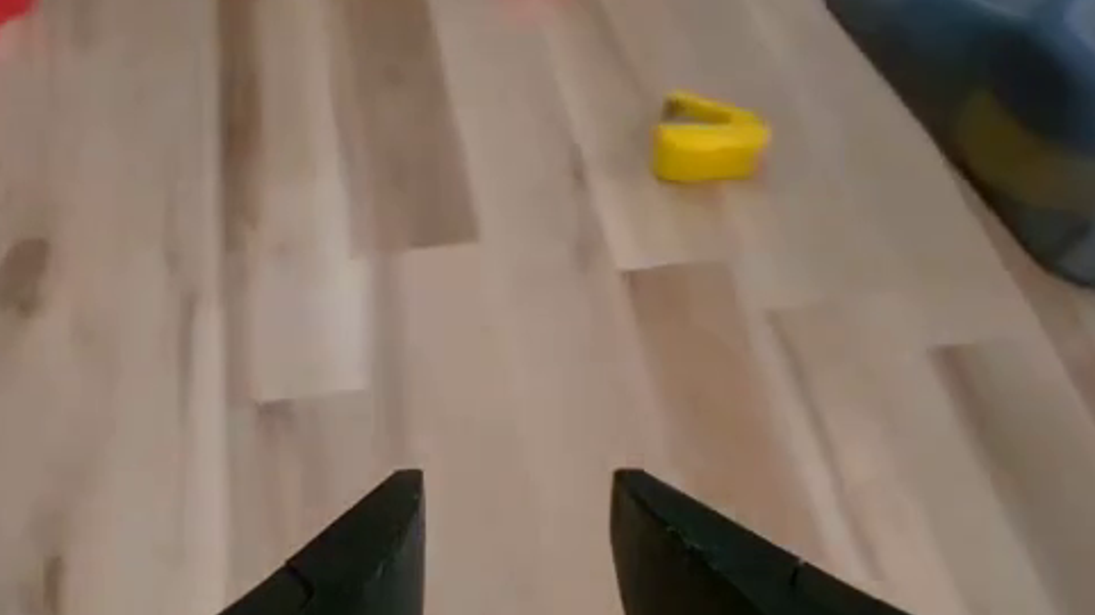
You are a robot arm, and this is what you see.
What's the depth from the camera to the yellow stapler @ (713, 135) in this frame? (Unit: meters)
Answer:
0.256 m.
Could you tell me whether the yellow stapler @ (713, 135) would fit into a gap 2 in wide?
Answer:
Yes.
